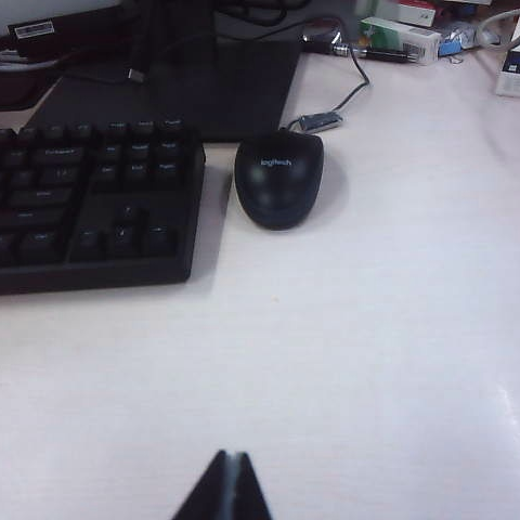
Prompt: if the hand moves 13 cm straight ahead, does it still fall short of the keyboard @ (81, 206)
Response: Yep

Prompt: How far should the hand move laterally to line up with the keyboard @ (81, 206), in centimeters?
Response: My estimate is 12 cm to the left.

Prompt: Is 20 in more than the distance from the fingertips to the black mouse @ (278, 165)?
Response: Yep

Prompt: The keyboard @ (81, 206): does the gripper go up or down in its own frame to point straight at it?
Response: The gripper should go down.

